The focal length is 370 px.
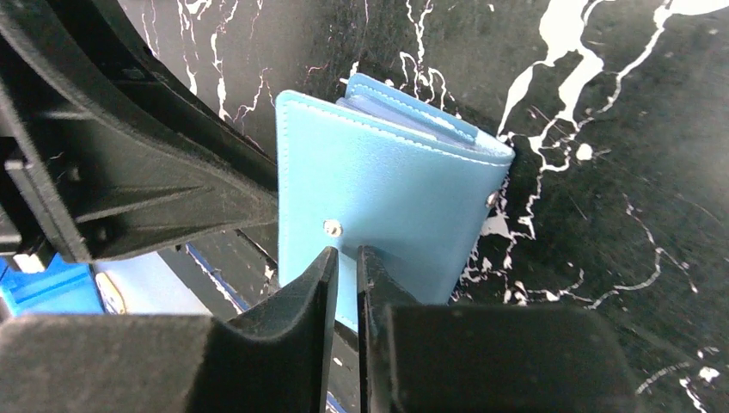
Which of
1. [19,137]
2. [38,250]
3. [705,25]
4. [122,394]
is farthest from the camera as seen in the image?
[38,250]

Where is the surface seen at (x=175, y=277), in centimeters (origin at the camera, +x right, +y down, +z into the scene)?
(-19.9, 7.0, 38.8)

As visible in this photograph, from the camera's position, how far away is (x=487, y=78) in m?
0.119

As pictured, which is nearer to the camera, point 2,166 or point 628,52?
point 628,52

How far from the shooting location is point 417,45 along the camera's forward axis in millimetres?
130

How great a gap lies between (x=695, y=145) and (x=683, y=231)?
0.023 m

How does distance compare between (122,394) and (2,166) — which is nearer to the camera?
(122,394)

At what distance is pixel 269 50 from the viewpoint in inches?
7.06

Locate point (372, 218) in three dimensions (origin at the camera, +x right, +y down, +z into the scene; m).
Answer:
(0.003, 0.003, 0.139)

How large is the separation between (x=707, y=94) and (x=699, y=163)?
17 mm

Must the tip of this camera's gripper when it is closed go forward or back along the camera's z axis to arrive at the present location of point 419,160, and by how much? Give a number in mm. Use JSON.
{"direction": "back", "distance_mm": 29}

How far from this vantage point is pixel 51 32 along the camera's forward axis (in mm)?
104

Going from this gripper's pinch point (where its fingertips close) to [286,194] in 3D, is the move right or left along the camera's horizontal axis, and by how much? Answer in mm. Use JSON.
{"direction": "left", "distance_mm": 24}

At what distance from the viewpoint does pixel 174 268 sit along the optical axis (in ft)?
1.243

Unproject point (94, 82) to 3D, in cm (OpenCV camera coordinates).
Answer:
(-8.5, -4.0, 11.6)

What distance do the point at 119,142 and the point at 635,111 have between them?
0.162m

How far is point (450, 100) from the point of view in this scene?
0.424ft

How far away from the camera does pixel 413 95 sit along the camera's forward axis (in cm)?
13.8

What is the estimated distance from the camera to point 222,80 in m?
0.213

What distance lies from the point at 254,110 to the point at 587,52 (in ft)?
0.522

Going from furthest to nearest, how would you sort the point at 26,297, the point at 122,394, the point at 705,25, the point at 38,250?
the point at 26,297, the point at 38,250, the point at 705,25, the point at 122,394

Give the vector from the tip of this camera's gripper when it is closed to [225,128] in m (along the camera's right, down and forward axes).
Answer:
(-0.056, -0.055, 0.021)

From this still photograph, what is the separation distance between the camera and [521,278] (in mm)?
134

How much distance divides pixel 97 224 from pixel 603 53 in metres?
0.181

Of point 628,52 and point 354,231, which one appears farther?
point 354,231

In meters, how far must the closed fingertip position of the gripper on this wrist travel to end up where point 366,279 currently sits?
0.045

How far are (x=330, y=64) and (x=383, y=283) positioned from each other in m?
0.101
